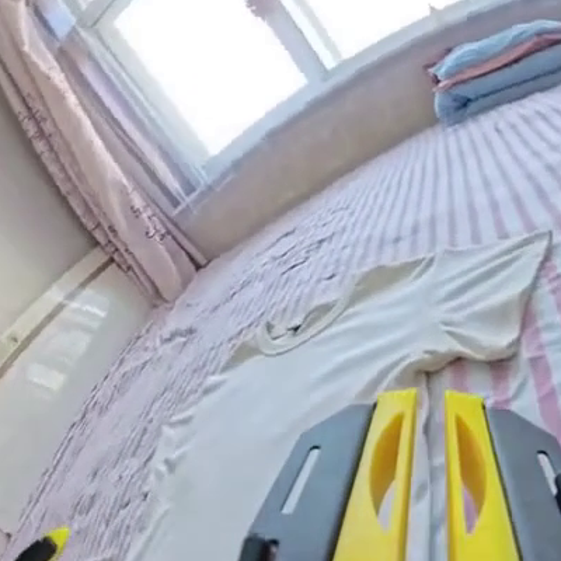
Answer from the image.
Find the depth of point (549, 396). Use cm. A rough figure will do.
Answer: 25 centimeters
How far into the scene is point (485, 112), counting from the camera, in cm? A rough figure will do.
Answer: 131 centimeters
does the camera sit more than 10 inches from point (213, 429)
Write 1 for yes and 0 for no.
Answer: 1
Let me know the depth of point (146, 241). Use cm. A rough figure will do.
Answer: 259 centimeters
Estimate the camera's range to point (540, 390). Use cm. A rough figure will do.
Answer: 26 centimeters
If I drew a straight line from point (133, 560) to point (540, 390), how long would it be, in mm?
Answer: 650 millimeters
